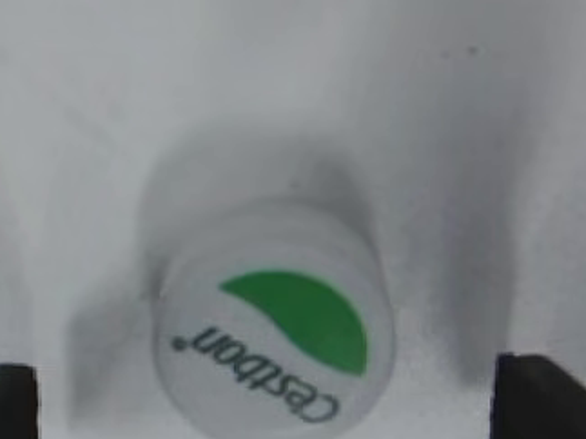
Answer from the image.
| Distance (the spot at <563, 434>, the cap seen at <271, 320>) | 3.5 cm |
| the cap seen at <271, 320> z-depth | 10.7 cm |
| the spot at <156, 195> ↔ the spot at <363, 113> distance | 2.8 cm |
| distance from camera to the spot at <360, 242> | 11.3 cm |
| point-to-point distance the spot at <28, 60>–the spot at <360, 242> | 4.6 cm |
